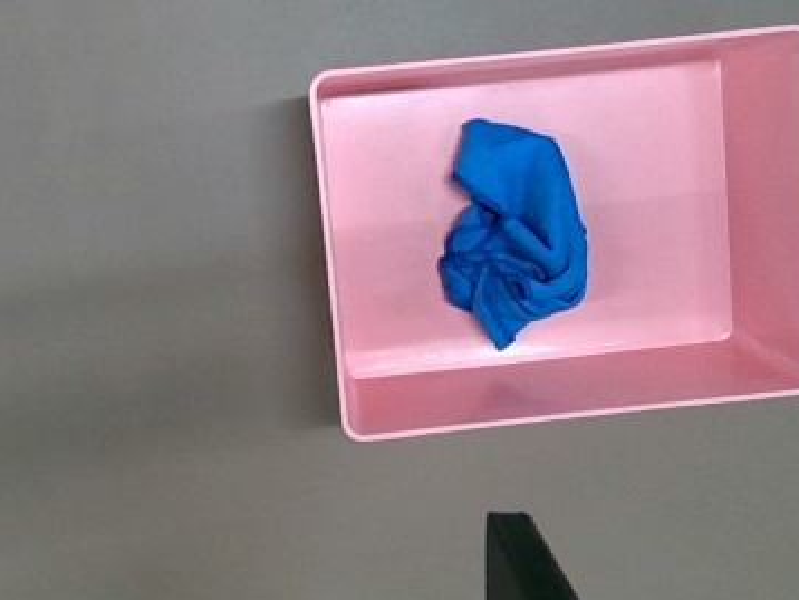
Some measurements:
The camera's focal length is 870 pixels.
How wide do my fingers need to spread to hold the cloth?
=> about 9.6cm
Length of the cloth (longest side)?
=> about 15.9cm
